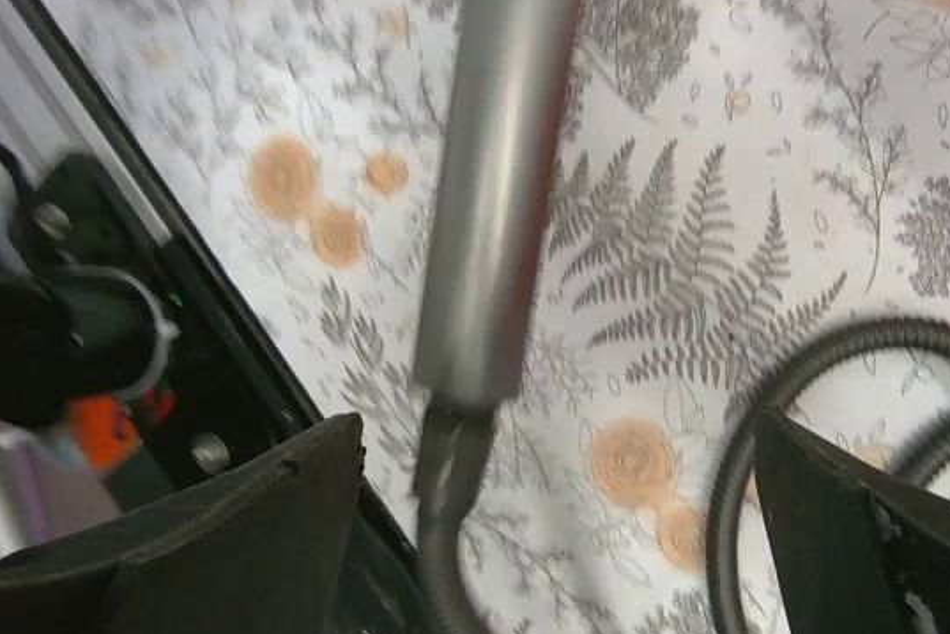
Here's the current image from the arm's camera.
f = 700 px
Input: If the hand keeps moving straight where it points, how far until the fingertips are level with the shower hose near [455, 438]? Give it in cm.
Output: 2.0 centimetres
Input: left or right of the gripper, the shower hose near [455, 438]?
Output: Left
